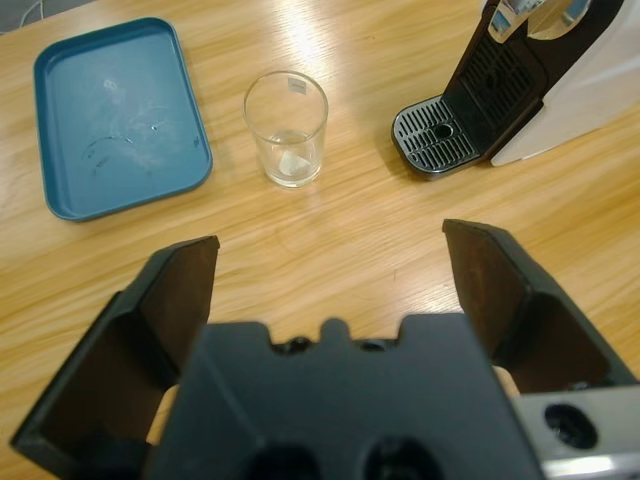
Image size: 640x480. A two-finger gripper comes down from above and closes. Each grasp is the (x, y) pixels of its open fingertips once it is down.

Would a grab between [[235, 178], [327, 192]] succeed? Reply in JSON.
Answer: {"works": false, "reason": "misses"}

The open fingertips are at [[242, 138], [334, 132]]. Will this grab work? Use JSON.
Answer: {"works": true}

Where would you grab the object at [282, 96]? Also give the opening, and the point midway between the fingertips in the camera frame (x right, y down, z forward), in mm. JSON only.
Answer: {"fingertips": [[238, 131], [335, 123]], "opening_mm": 90, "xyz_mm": [-36, -123, 276]}

